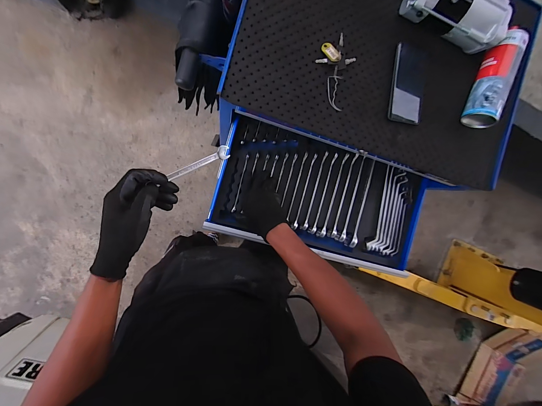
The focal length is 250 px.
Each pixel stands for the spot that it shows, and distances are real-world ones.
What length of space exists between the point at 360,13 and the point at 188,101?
20.47 inches

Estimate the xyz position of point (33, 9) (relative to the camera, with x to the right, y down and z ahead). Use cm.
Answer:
(-122.4, -100.0, 121.9)

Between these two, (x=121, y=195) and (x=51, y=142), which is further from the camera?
(x=51, y=142)

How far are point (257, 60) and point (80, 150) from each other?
1.259 meters

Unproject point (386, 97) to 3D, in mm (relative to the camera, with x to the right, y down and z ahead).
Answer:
(251, -229, 534)

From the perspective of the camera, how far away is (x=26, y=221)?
122.2 cm

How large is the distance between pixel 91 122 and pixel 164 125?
36.8cm

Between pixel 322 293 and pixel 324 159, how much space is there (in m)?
0.373

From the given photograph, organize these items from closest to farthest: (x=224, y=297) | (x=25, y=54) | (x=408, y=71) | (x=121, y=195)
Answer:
(x=121, y=195) < (x=224, y=297) < (x=408, y=71) < (x=25, y=54)

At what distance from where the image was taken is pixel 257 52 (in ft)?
1.548

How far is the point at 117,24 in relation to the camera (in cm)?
128.1

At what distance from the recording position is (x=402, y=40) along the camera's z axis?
527 mm

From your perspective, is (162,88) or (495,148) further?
(162,88)

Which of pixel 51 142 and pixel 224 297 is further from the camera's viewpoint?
pixel 51 142

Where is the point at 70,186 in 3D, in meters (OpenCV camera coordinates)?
(-1.038, -0.087, 1.252)

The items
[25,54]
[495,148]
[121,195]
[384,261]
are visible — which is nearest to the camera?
[121,195]

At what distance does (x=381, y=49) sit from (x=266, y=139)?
1.066ft

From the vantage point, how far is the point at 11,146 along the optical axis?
3.963ft

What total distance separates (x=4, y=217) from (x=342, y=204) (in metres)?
1.611

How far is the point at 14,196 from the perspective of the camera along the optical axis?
1.213 metres

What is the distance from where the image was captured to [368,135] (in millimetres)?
538

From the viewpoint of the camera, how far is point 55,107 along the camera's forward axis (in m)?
1.232

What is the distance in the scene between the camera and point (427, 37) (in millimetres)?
532
